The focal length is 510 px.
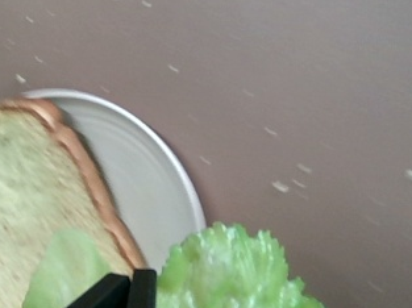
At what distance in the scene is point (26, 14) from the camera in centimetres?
34.7

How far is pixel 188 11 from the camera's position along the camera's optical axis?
12.70 inches

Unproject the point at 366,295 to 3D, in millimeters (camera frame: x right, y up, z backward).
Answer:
(93, -82, -313)

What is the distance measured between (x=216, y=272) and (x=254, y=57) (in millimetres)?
169

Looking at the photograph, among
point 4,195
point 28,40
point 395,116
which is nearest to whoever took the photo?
point 395,116

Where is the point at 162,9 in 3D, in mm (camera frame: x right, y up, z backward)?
(-29, 94, -326)

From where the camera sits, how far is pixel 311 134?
1.026 feet

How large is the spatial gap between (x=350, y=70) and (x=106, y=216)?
173 millimetres

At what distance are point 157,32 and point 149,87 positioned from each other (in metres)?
0.04

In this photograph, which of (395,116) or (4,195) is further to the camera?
(4,195)

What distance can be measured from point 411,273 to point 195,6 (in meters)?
0.20

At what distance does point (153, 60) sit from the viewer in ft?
1.08

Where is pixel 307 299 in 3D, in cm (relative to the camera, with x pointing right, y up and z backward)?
(3.5, -5.1, -18.8)

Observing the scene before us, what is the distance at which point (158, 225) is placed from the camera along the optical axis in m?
0.33

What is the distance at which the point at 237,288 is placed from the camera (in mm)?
183

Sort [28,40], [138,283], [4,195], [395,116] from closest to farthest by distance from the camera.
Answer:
[138,283]
[395,116]
[4,195]
[28,40]

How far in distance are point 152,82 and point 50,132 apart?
0.240 feet

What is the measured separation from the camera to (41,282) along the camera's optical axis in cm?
18.1

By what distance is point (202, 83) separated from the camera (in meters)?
0.32

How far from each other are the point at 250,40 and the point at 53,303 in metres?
0.20

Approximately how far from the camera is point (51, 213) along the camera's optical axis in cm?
32.2

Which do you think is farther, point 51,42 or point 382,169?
point 51,42
